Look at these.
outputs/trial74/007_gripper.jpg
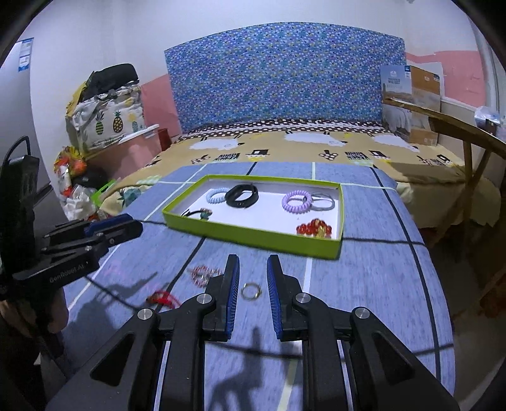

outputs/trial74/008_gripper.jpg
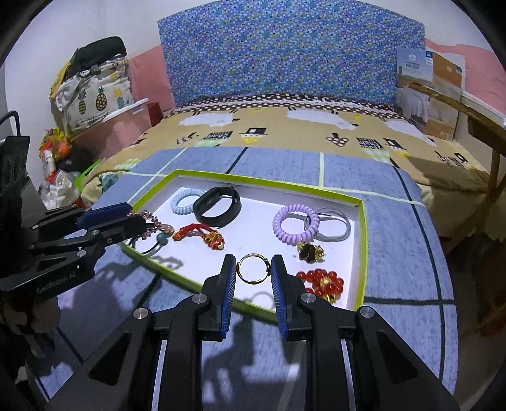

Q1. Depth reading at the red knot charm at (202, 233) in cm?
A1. 21.6

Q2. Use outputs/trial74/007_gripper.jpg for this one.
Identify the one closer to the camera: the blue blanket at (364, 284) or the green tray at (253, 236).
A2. blue blanket

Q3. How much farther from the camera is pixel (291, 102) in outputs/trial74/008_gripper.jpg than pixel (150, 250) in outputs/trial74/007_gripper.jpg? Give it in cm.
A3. 77.2

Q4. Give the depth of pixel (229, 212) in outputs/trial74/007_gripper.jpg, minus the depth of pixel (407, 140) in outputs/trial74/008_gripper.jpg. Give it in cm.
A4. -26.8

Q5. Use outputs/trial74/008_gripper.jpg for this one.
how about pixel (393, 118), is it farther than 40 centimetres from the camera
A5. yes

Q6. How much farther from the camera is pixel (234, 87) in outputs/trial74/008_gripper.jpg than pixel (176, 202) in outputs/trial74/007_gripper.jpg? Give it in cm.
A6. 82.7

